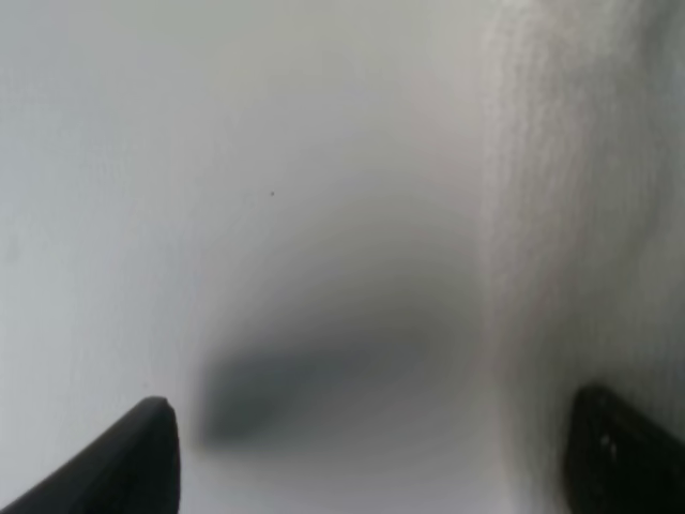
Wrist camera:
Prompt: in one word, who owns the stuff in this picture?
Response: unknown

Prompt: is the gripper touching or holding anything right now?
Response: the right finger seems to be up against some pale fabric, but it's too blurry to say if it's really touching it.

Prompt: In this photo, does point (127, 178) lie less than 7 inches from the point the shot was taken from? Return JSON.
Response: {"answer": true}

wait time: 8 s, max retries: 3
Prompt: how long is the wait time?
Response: 8 seconds

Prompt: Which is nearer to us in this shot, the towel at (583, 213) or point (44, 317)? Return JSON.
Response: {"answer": "towel at (583, 213)"}

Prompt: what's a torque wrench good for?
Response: it lets you tighten a bolt or nut to a set amount of torque.

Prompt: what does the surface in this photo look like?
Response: it's a plain, smooth, pale grey or white surface with a soft shadow on it.

